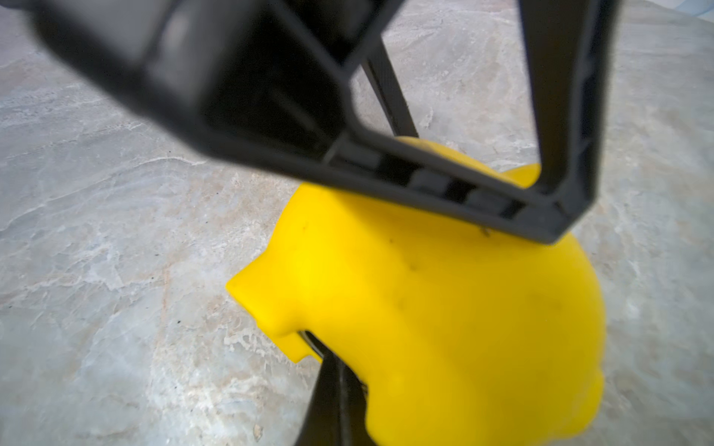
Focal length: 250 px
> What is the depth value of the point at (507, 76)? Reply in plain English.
The depth is 0.253 meters.
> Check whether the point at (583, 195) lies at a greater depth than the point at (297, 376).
No
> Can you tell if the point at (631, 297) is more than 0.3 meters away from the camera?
No
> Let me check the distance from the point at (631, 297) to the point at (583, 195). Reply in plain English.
0.153 meters
